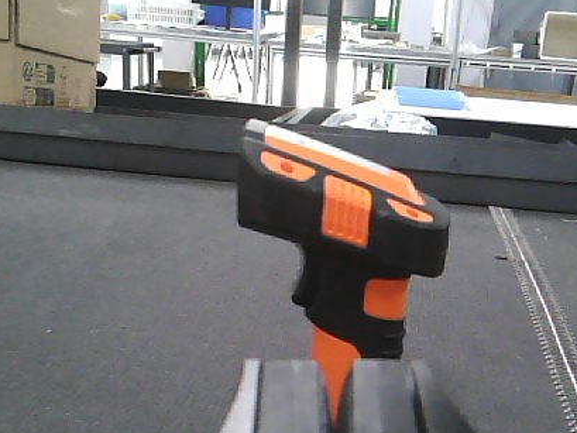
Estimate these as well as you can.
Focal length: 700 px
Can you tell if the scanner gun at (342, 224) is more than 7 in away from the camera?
Yes

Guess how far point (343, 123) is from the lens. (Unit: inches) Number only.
65.7

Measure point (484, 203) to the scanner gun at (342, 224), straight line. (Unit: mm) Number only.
641

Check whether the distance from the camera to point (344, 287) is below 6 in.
No

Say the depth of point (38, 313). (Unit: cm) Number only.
53.5

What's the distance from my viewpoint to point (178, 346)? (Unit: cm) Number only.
49.2

